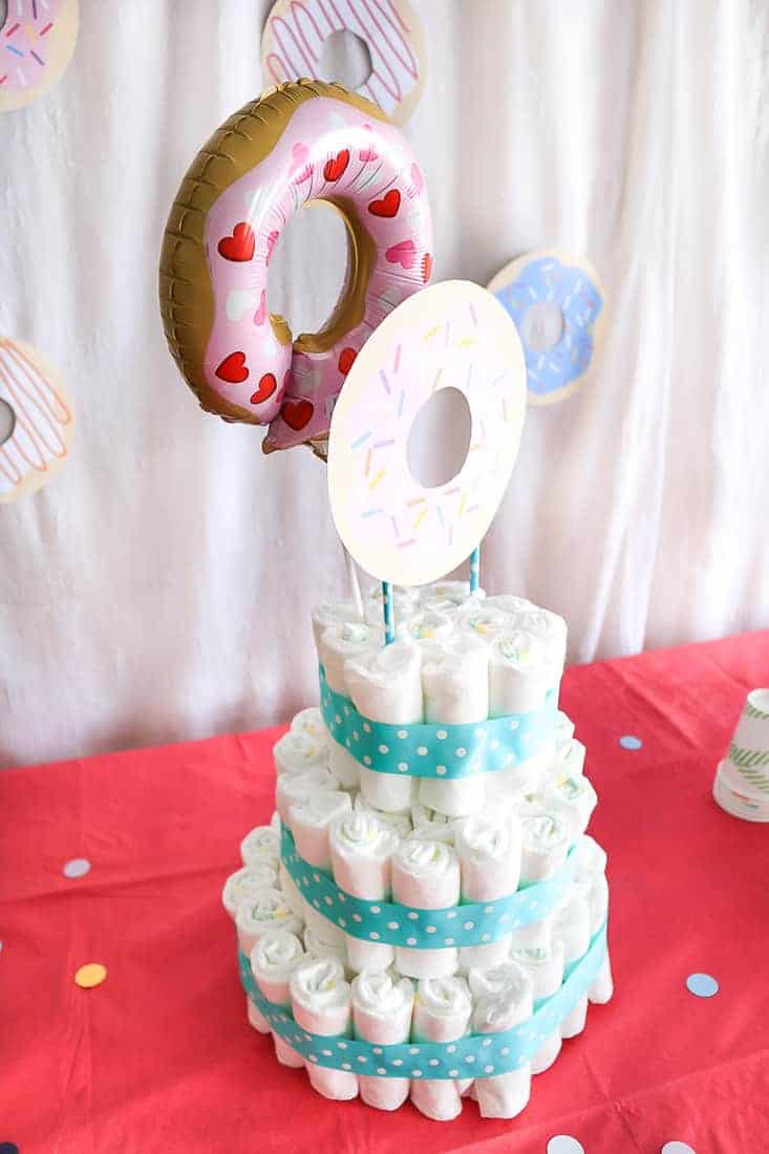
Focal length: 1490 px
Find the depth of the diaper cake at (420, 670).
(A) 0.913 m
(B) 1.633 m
A
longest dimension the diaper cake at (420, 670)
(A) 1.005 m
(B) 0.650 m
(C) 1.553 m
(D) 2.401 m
B
